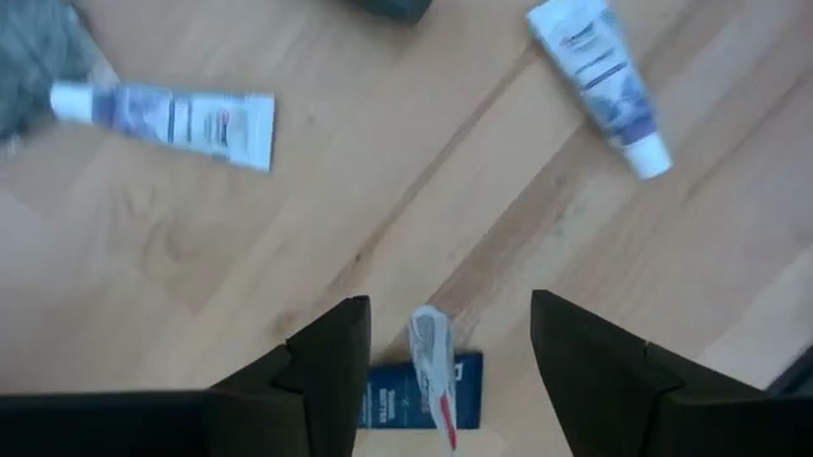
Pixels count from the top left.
> Which side should I shove the tube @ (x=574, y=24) from, right or left, so it slides out of the frame across the closer side edge? Answer in JSON.
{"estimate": "left"}
> Is the tube neither right of the centre nor in the exact middle of the photo? Answer in JSON.
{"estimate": "no"}
